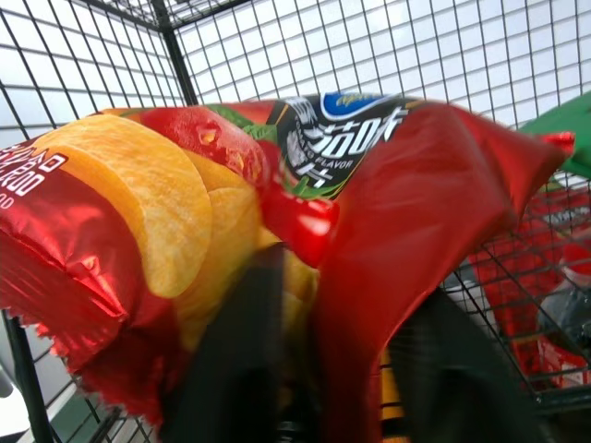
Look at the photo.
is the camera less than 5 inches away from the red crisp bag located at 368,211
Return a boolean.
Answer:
True
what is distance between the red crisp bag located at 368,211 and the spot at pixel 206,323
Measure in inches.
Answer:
1.8
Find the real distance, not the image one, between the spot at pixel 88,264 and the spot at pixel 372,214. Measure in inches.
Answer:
2.4
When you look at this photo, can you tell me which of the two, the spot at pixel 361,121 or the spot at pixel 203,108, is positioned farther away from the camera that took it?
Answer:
spot at pixel 361,121
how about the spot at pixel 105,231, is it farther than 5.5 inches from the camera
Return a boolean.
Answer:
False
